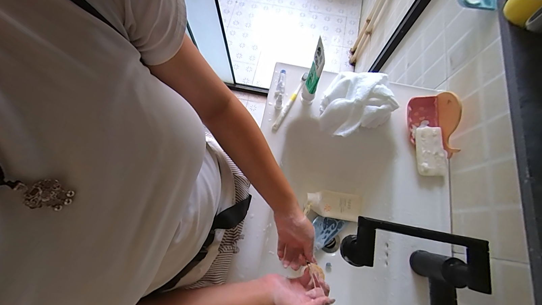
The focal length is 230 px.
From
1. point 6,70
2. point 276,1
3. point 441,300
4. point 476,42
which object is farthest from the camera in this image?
point 276,1

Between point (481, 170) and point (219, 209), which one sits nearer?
point (219, 209)

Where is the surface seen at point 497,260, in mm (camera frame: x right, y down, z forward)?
(396, 189, 400)

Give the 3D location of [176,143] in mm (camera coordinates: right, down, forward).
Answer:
(-87, -8, 213)

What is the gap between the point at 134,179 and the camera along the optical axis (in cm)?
18.3

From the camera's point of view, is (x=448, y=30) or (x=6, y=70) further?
(x=448, y=30)

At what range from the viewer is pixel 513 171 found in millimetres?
408

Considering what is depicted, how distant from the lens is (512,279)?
0.372 metres

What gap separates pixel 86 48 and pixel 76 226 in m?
0.120

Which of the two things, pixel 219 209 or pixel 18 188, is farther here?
pixel 219 209

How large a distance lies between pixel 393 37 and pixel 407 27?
154mm

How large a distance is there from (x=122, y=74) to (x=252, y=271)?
1.542 feet

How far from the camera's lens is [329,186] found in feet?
2.164

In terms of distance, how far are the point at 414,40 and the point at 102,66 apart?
40.50 inches

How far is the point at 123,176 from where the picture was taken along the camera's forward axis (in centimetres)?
17.6

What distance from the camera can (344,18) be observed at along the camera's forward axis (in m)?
1.859

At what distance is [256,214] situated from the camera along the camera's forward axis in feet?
1.752

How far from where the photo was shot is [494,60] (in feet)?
1.572

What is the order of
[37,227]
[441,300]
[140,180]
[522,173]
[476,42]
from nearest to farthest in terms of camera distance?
[37,227]
[140,180]
[522,173]
[441,300]
[476,42]

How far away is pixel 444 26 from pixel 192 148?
0.852 m

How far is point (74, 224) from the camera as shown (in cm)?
15.9

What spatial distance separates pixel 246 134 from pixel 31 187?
26.7 cm

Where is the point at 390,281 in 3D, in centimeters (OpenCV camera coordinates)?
(26.1, 28.3, 50.3)
